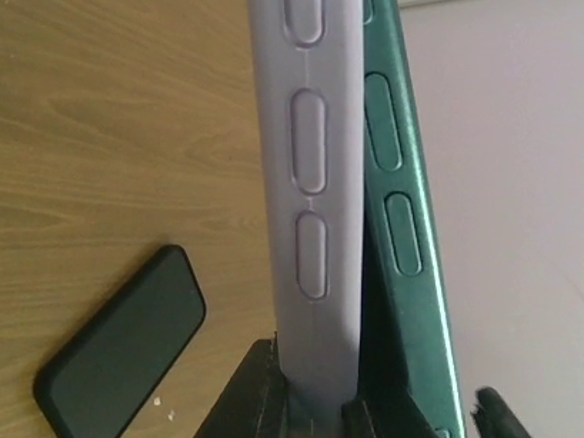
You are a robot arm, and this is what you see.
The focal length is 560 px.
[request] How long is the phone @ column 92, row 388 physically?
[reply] The longest side of the phone @ column 92, row 388 is approximately 14.8 cm.
